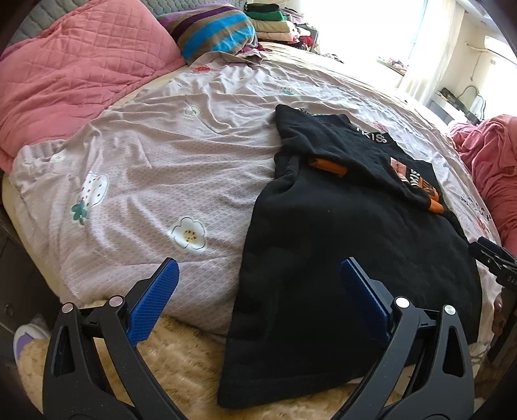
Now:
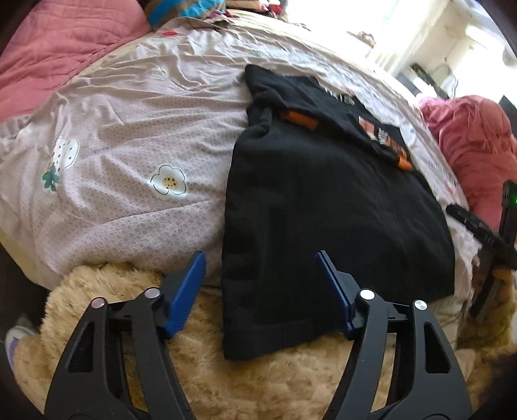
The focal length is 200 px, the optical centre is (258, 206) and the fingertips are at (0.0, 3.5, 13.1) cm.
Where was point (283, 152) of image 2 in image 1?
[306, 208]
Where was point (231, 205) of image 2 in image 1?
[246, 268]
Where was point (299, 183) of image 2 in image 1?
[319, 241]
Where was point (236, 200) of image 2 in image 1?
[252, 261]
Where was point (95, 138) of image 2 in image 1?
[124, 177]
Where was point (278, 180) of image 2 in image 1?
[298, 238]
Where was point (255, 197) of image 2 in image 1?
[271, 258]
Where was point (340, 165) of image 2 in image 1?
[367, 218]
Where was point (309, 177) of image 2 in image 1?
[331, 233]
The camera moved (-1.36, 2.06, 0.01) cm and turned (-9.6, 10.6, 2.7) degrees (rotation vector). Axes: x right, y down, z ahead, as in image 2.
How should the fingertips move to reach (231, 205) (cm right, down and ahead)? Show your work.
Match in image 1: (246, 268)
Lens distortion: small
With the camera's turn undone = (246, 268) rotated by (9.6, -10.6, -2.7) degrees = (211, 235)
Disparity in y = 235 - 205 = 30 px
Pixels from centre = 235 - 206 = 29 px
Depth = (focal length × move down - pixels from centre × move ahead) / disparity = (200 × 2.06 - 29 × 0.01) / 30 = (412 - 0.29) / 30 = 411.71 / 30 = 13.7 cm
Right of the camera = (x - centre x) × depth / focal length = (231 - 258) × 13.7 / 200 = -1.8 cm
Down from the camera = (y - centre y) × depth / focal length = (205 - 206) × 13.7 / 200 = -0.1 cm
Offset = (right, down, depth) - fingertips = (-1.8, -0.1, 13.7) - (0.0, 3.5, 13.1) = (-1.8, -3.6, 0.6) cm
Between the fingers? no
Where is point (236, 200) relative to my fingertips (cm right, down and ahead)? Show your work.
Match in image 1: (252, 261)
Lens distortion: too large to triangulate
Depth by eye ≈ 14.1 cm
Right of the camera = (x - centre x) × depth / focal length = (236 - 258) × 14.1 / 200 = -1.6 cm
Down from the camera = (y - centre y) × depth / focal length = (200 - 206) × 14.1 / 200 = -0.4 cm
Offset = (right, down, depth) - fingertips = (-1.6, -0.4, 14.1) - (0.0, 3.5, 13.1) = (-1.6, -3.9, 1.0) cm
Between the fingers? no
